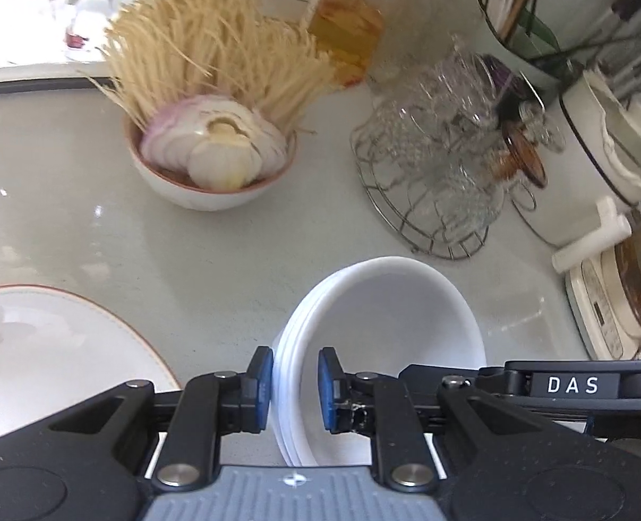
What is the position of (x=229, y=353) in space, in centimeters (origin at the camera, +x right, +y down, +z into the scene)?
(-5.9, 6.1, 25.3)

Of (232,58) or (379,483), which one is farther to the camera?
(232,58)

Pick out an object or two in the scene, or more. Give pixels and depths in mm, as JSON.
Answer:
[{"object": "white plate", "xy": [16, 355], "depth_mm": 172}, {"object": "utensil holder", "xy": [520, 63], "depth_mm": 375}, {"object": "white pot", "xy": [611, 143], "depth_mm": 327}, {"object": "red-lidded jar", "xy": [361, 10], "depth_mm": 338}]

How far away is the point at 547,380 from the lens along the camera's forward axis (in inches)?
5.29

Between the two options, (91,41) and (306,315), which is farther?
(91,41)

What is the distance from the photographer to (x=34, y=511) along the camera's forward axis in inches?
1.55

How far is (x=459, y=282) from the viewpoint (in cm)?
36.6

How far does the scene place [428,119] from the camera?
287mm

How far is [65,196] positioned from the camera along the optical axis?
0.806 ft

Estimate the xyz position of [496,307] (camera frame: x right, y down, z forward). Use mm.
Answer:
(179, 47, 375)

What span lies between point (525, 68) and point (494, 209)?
22.2 centimetres

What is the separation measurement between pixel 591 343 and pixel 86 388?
50.6 centimetres

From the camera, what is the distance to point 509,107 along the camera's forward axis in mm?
314

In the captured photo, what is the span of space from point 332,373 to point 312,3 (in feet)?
1.247

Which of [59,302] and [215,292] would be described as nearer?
[59,302]

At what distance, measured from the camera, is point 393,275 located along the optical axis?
0.182 m

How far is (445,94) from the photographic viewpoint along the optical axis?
274 mm

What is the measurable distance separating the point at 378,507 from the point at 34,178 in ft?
1.011
